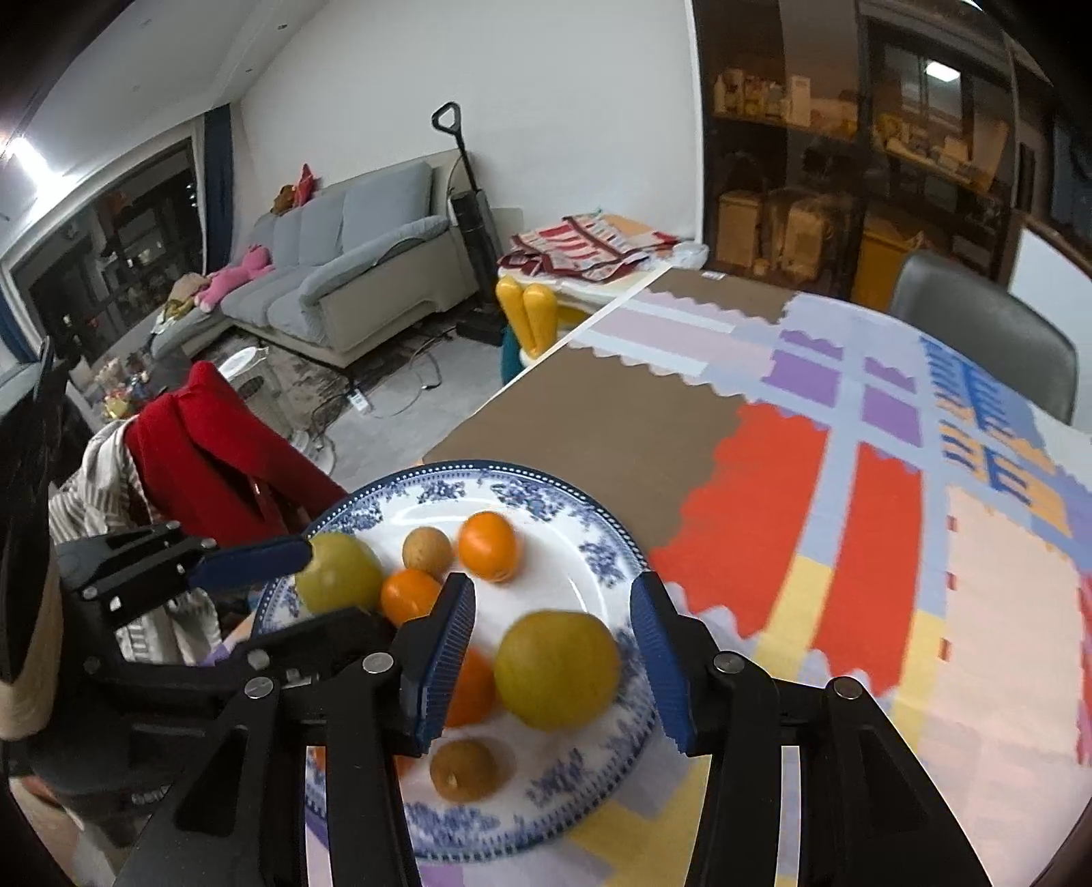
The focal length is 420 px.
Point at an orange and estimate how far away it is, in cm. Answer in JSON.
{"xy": [486, 537], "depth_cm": 19.8}
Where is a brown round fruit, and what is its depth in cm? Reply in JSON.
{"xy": [464, 771], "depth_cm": 12.5}
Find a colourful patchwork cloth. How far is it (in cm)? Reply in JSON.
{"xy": [597, 248], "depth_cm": 117.7}
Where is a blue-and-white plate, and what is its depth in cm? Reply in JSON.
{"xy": [581, 561], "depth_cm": 20.7}
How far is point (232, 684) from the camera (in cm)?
7.8
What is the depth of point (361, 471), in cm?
136.0
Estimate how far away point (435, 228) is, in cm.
157.5
